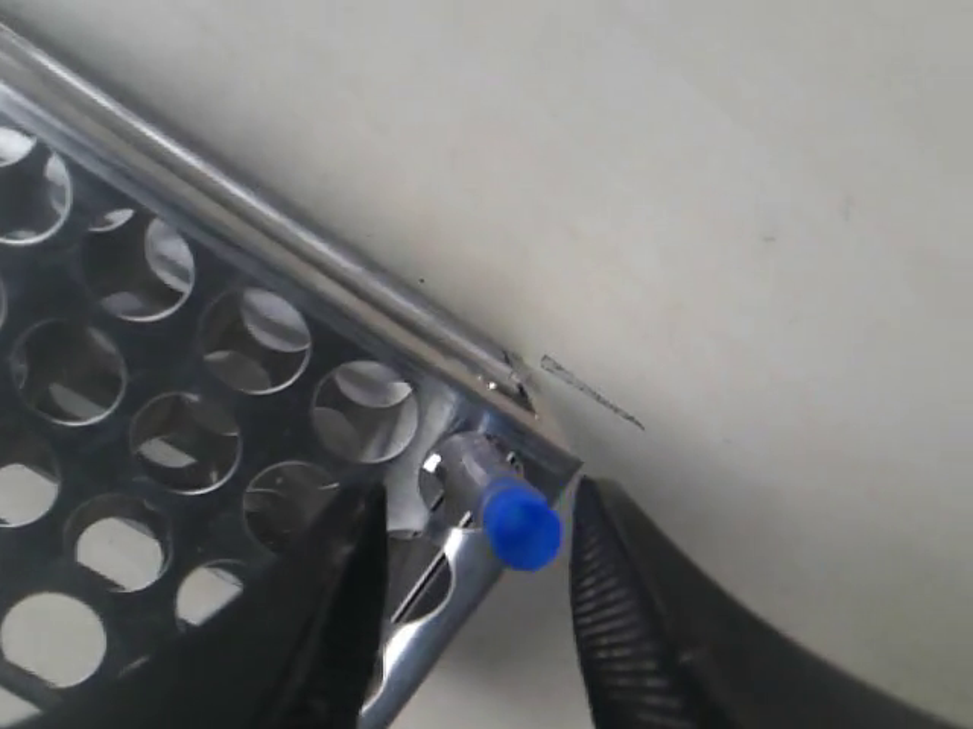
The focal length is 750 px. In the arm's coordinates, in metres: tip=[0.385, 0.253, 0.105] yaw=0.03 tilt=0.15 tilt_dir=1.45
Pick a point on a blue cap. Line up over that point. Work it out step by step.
Blue cap: pixel (525, 526)
Spot straight below the gripper: (479, 510)
Offset right in the image ~ 0.007 m
Offset up in the image ~ 0.001 m
Image right, in the arm's axes = (cos(yaw), sin(yaw)) = (cos(0.03), sin(0.03)) = (1.000, 0.030)
Image up, in the arm's axes = (-sin(yaw), cos(yaw)) = (-0.030, 1.000)
Move = offset right * image right + offset up * image up = 0.007 * (1.000, 0.030) + 0.001 * (-0.030, 1.000) = (0.007, 0.001) m
Goal = tip + move = (0.385, 0.253) + (0.007, 0.001) = (0.392, 0.254) m
Length of the move = sqrt(0.007**2 + 0.001**2) = 0.007 m
Already lined up (within 0.02 m)? 0.007 < 0.02, so yes
